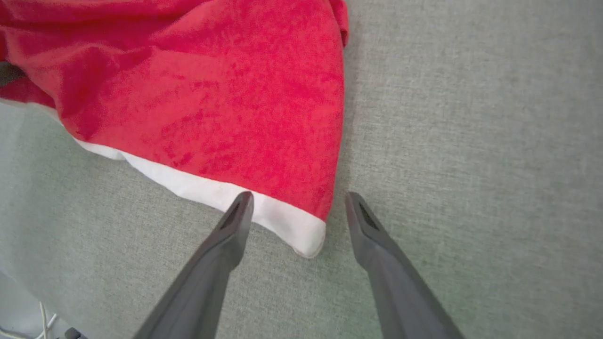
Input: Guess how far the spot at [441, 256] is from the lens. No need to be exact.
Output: 107 mm
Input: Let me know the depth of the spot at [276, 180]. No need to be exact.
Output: 126 mm
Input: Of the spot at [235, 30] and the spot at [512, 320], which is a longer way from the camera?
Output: the spot at [235, 30]
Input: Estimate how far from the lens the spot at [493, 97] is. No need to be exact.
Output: 118 mm
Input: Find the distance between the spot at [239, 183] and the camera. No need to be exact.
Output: 132 mm
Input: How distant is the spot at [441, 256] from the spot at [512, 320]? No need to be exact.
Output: 39 mm
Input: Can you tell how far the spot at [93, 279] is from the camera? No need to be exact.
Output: 155 mm
